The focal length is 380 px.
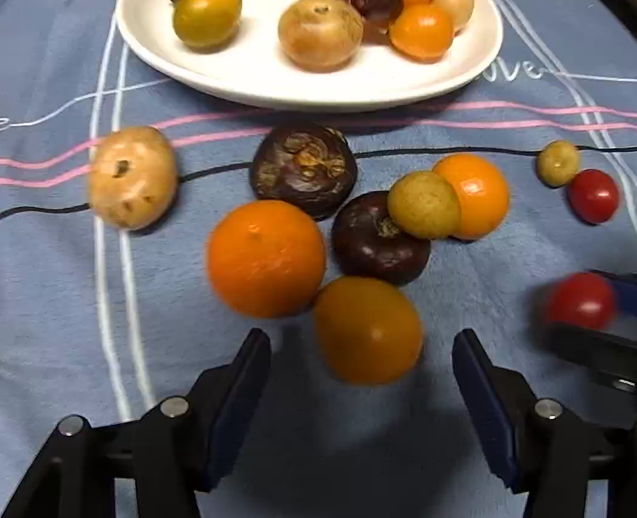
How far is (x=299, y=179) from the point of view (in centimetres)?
14.8

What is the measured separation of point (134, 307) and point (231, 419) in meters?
0.088

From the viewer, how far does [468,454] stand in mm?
134

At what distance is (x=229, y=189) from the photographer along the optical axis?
167 millimetres

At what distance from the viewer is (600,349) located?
0.343 feet

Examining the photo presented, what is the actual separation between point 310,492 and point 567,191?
0.207 metres

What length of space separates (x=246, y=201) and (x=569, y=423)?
14.9cm

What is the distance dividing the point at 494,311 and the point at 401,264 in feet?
0.178

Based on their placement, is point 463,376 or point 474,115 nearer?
point 463,376

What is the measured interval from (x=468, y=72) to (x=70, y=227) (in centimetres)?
21.4

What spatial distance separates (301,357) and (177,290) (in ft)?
0.193

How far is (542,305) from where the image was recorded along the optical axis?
0.521 feet

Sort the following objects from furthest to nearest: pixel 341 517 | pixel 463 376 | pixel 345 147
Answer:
1. pixel 345 147
2. pixel 341 517
3. pixel 463 376

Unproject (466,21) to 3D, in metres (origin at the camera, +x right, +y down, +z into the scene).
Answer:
(0.094, -0.157, 0.196)

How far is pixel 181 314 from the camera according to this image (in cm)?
14.7

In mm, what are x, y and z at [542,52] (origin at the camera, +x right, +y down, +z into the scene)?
(173, -162, 222)

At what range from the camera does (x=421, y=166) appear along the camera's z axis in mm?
178

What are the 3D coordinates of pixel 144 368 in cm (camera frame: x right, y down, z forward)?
(-7.2, 4.5, 13.8)

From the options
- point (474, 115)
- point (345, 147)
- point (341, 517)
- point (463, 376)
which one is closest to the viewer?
point (463, 376)

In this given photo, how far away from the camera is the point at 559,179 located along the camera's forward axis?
0.578 feet

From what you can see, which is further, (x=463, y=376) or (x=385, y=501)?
(x=385, y=501)

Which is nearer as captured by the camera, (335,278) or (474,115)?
(335,278)

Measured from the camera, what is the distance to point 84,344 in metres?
0.137
